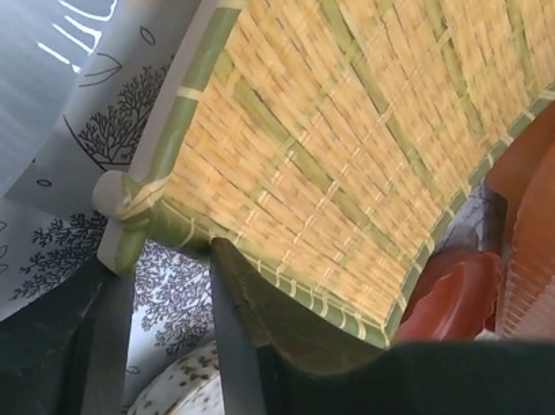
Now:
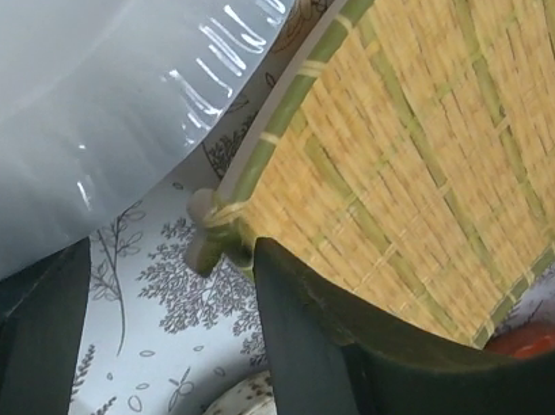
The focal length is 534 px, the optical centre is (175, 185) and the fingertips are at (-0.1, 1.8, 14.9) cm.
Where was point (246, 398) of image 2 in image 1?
[179, 384]
